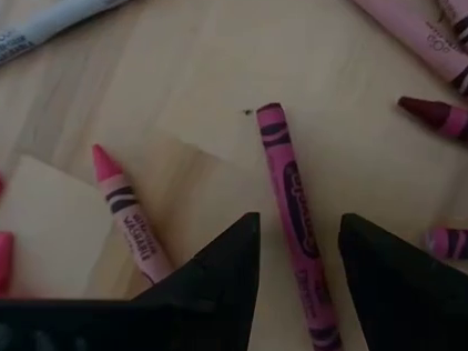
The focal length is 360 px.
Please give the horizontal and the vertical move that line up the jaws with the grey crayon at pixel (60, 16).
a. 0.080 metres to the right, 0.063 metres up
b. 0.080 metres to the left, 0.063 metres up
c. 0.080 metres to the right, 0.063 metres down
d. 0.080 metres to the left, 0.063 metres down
b
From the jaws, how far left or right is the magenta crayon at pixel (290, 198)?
0.005 metres to the left
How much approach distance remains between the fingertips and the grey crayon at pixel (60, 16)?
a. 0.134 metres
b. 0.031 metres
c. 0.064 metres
b
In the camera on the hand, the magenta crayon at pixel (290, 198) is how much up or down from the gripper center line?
0.011 metres up
